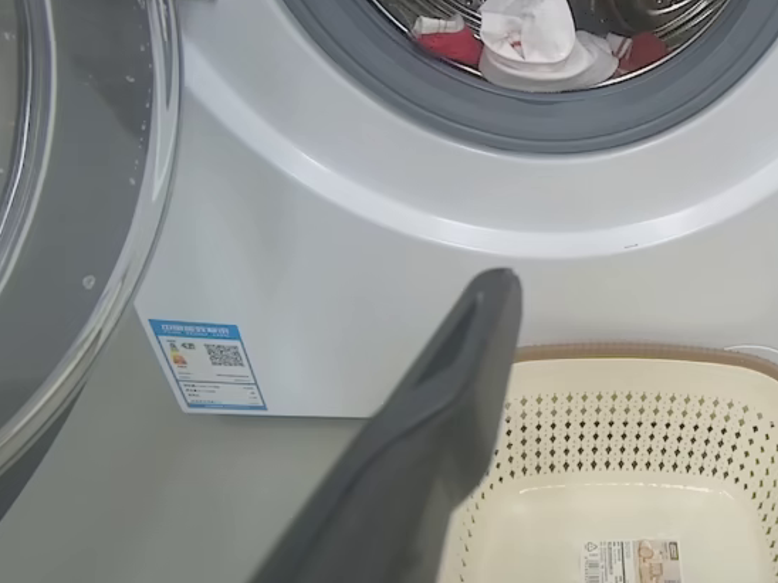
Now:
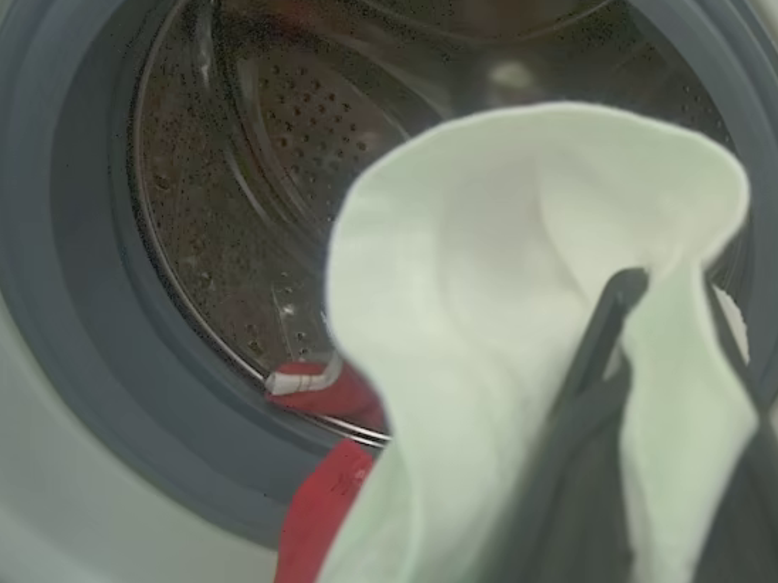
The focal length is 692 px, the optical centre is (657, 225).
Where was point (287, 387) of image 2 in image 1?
[430, 28]
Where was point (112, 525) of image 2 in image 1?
[325, 114]
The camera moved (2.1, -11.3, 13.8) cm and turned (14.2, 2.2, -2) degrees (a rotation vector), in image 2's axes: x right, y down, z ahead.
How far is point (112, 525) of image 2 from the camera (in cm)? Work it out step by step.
Match in image 1: (325, 114)
Lens distortion: too large to triangulate
Depth: about 32.2 cm
